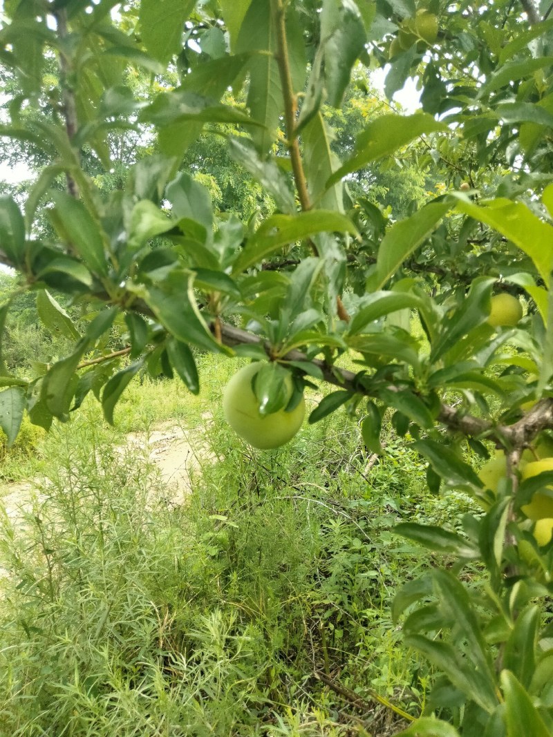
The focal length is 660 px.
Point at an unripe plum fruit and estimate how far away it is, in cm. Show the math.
Pixel: (251, 416)
Edge pixels: (227, 384), (290, 439)
Size in pixels = √((290 − 227)² + (439 − 384)²) = 84 px
True size ≈ 5.8 cm
Depth = focal length × true size / size in pixels = 660 × 5.8 / 84 = 45.6 cm
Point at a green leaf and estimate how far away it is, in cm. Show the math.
Pixel: (290, 233)
Edge pixels: (234, 264), (345, 216)
Size in pixels = √((345 − 234)² + (264 − 216)²) = 121 px
True size ≈ 6.4 cm
Depth = focal length × true size / size in pixels = 660 × 6.4 / 121 = 34.9 cm
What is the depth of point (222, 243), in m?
0.377
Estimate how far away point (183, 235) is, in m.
0.351
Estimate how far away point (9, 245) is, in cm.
31.2
